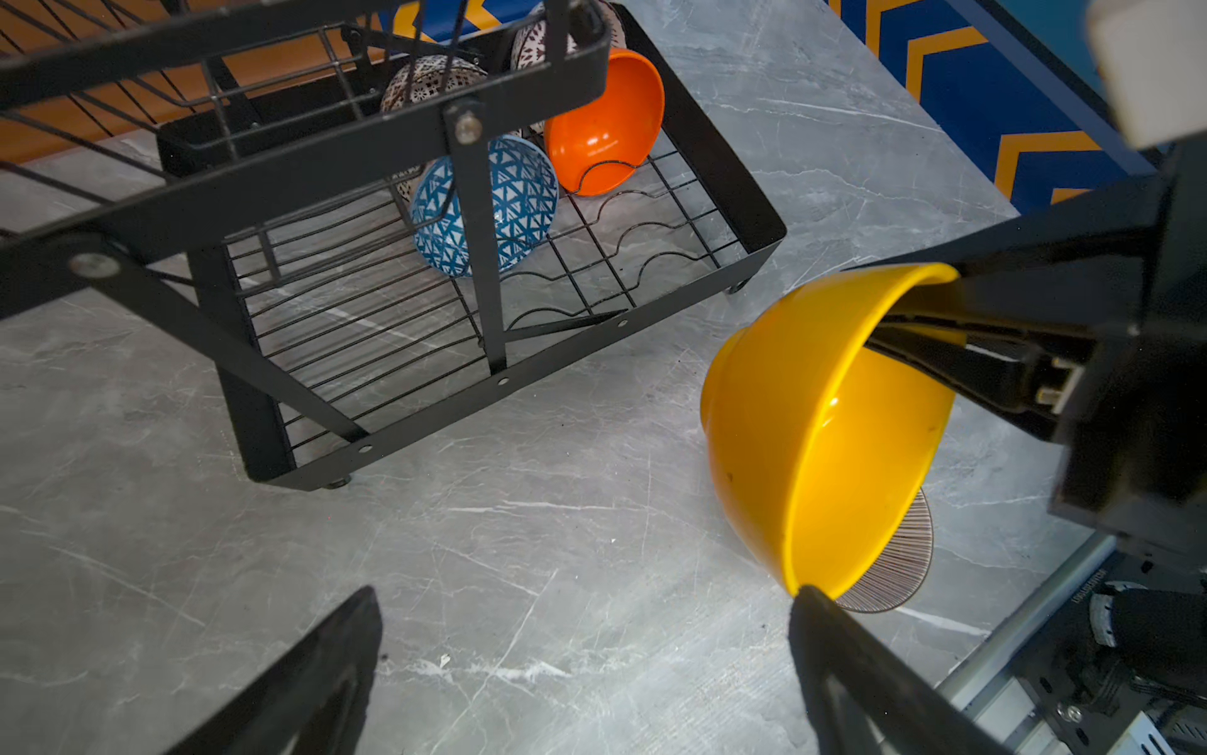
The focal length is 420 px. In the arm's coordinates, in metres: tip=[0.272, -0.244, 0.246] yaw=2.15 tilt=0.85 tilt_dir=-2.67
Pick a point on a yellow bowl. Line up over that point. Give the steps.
Yellow bowl: at (819, 397)
Spot straight below the gripper: (554, 569)
Offset right in the image ≈ 0.059 m
Offset up in the image ≈ 0.046 m
Image right, in the arm's axes = (cos(yaw), sin(yaw)) = (cos(2.15), sin(2.15)) = (-0.547, 0.837)
Image up, in the arm's axes = (-sin(yaw), cos(yaw)) = (-0.837, -0.547)
Move = offset right × image right + offset up × image up = 0.059 × (-0.547, 0.837) + 0.046 × (-0.837, -0.547) = (-0.071, 0.024) m
Goal = tip + move = (0.272, -0.244) + (-0.071, 0.024) = (0.201, -0.220) m
Distance to move = √((-0.071)² + 0.024²) = 0.075 m
Already lined up (within 0.02 m)? 0.075 ≥ 0.02, so no
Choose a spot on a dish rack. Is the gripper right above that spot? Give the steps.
Dish rack: at (366, 344)
Spot straight below the gripper: (554, 569)
Offset right in the image ≈ -0.158 m
Offset up in the image ≈ 0.159 m
Image right, in the arm's axes = (cos(yaw), sin(yaw)) = (cos(2.15), sin(2.15)) = (-0.547, 0.837)
Image up, in the arm's axes = (-sin(yaw), cos(yaw)) = (-0.837, -0.547)
Move = offset right × image right + offset up × image up = -0.158 × (-0.547, 0.837) + 0.159 × (-0.837, -0.547) = (-0.047, -0.219) m
Goal = tip + move = (0.272, -0.244) + (-0.047, -0.219) = (0.225, -0.463) m
Distance to move = √((-0.047)² + (-0.219)²) = 0.224 m
Lined up (within 0.02 m)? 0.224 ≥ 0.02, so no
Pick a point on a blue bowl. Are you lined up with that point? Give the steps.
Blue bowl: at (522, 168)
Spot straight below the gripper: (554, 569)
Offset right in the image ≈ -0.037 m
Offset up in the image ≈ 0.281 m
Image right, in the arm's axes = (cos(yaw), sin(yaw)) = (cos(2.15), sin(2.15)) = (-0.547, 0.837)
Image up, in the arm's axes = (-sin(yaw), cos(yaw)) = (-0.837, -0.547)
Move = offset right × image right + offset up × image up = -0.037 × (-0.547, 0.837) + 0.281 × (-0.837, -0.547) = (-0.215, -0.185) m
Goal = tip + move = (0.272, -0.244) + (-0.215, -0.185) = (0.057, -0.429) m
Distance to move = √((-0.215)² + (-0.185)²) = 0.284 m
Lined up (within 0.02 m)? 0.284 ≥ 0.02, so no
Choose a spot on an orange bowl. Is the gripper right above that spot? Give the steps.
Orange bowl: at (605, 134)
Spot straight below the gripper: (554, 569)
Offset right in the image ≈ 0.037 m
Offset up in the image ≈ 0.350 m
Image right, in the arm's axes = (cos(yaw), sin(yaw)) = (cos(2.15), sin(2.15)) = (-0.547, 0.837)
Image up, in the arm's axes = (-sin(yaw), cos(yaw)) = (-0.837, -0.547)
Move = offset right × image right + offset up × image up = 0.037 × (-0.547, 0.837) + 0.350 × (-0.837, -0.547) = (-0.313, -0.160) m
Goal = tip + move = (0.272, -0.244) + (-0.313, -0.160) = (-0.041, -0.404) m
Distance to move = √((-0.313)² + (-0.160)²) = 0.352 m
Lined up (within 0.02 m)? 0.352 ≥ 0.02, so no
